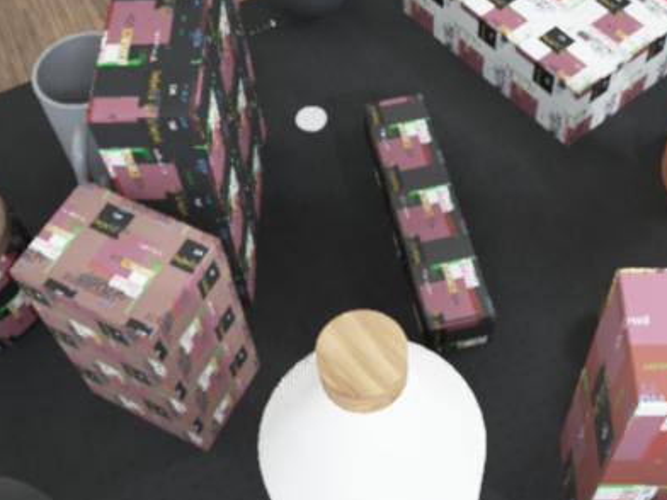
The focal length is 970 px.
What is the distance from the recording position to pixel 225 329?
575 millimetres

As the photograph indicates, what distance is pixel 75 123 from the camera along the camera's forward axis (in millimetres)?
658

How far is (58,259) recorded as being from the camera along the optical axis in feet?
1.699

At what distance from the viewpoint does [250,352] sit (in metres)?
0.630

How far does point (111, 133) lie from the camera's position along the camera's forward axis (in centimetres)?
51.5

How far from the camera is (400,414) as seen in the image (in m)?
0.330

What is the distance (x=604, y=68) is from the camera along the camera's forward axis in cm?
68.7

